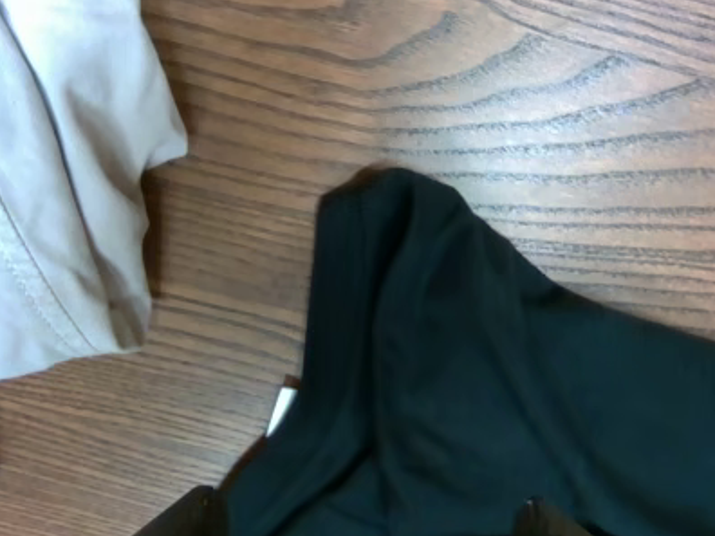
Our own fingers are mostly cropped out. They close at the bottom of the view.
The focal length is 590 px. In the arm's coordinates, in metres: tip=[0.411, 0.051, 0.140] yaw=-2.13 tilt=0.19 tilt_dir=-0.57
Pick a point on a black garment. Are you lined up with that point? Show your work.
Black garment: pixel (493, 394)
Where the gripper would land: (370, 300)
Error right in the image ≈ 0.050 m
Error up in the image ≈ -0.039 m
Image right, in the arm's axes = (cos(yaw), sin(yaw)) = (cos(-2.13), sin(-2.13)) = (-0.531, -0.848)
Image up, in the arm's axes = (-sin(yaw), cos(yaw)) = (0.848, -0.531)
Move = error right · image right + error up · image up = 0.050 · (-0.531, -0.848) + (-0.039) · (0.848, -0.531) = (-0.060, -0.022) m
Goal = tip + move = (0.411, 0.051) + (-0.060, -0.022) = (0.351, 0.029) m
Distance to move = √((-0.060)² + (-0.022)²) = 0.064 m
Lined up (within 0.02 m)? 0.064 ≥ 0.02, so no
